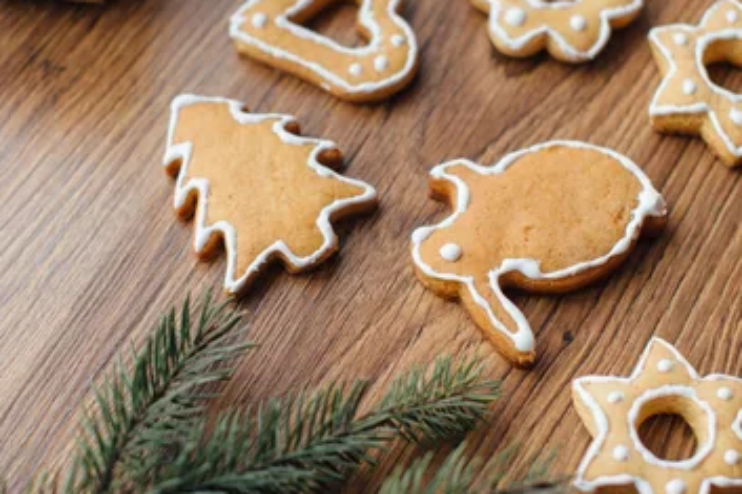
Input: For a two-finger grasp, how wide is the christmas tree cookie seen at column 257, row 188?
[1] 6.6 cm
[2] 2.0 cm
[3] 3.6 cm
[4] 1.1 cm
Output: 1
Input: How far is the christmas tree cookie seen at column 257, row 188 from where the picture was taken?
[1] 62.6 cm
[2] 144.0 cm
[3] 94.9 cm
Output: 1
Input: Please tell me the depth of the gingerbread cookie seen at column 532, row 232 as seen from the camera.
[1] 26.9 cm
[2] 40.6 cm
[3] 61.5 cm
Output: 3
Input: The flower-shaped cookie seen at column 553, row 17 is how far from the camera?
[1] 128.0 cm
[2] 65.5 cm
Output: 2
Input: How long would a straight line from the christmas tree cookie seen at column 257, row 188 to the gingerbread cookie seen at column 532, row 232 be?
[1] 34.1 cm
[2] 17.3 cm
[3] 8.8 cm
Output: 3
